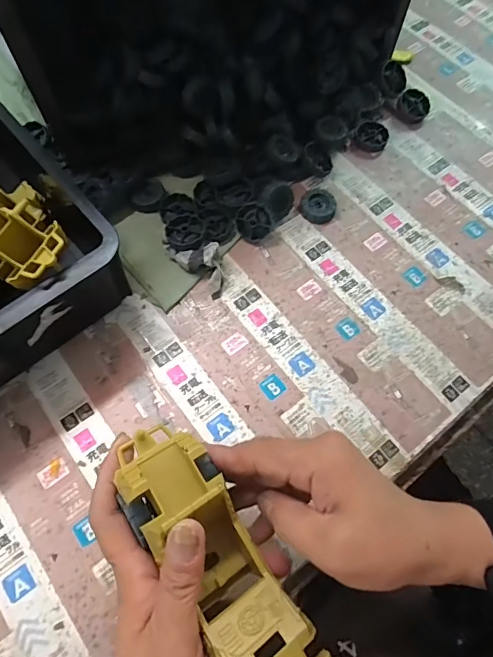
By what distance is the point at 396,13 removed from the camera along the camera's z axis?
1.624 feet

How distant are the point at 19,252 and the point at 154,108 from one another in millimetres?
230

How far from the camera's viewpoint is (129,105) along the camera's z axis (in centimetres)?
44.7

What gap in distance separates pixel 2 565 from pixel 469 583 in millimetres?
329

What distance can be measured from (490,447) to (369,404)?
0.813 m

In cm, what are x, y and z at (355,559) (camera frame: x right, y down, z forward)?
(5.6, 11.8, 22.3)

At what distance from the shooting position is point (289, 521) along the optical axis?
24.9 cm

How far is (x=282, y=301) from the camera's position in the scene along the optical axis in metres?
0.436

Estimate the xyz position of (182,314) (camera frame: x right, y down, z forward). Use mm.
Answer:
(-62, -14, 426)

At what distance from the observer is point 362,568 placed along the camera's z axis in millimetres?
222

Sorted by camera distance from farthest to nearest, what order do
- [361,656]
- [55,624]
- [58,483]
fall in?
[58,483] → [55,624] → [361,656]

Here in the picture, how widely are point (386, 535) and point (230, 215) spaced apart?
33.1 centimetres

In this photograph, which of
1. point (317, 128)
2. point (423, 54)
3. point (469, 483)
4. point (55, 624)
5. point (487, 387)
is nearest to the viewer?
point (55, 624)

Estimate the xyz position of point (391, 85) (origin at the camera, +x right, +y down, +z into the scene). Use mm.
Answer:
(172, -288, 514)

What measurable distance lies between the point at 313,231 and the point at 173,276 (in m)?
0.158

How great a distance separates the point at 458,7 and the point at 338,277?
48.8cm

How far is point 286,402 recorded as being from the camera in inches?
15.51

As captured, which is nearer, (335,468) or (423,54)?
(335,468)

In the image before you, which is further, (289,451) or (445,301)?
(445,301)

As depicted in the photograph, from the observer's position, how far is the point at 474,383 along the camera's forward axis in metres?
0.404

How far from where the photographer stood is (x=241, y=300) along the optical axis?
434 mm

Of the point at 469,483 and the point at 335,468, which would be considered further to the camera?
the point at 469,483

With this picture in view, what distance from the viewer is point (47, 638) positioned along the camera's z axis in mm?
317
